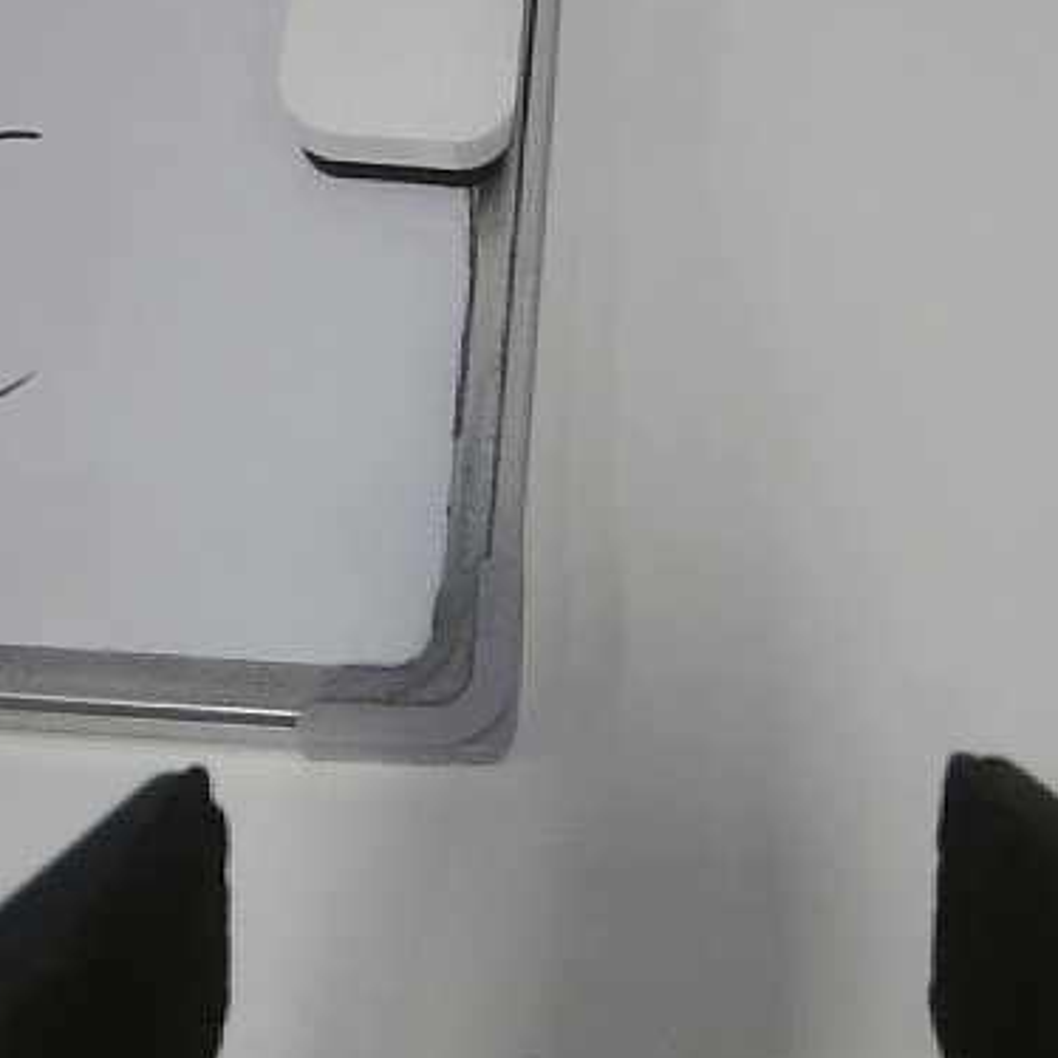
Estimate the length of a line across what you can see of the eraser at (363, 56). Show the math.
True size ≈ 6.4 cm
Opposite edges: (278, 56), (521, 56)
Size in the image = 521 - 278 = 243 px
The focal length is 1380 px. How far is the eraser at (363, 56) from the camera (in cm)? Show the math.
Depth = focal length * true size / size in the image = 1380 * 6.4 / 243 = 36.3 cm
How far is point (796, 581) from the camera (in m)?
0.348
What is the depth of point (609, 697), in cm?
33.3
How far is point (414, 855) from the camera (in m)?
0.316
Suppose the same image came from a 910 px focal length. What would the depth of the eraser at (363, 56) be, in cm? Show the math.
Depth = focal length * true size / size in the image = 910 * 6.4 / 243 = 24.0 cm
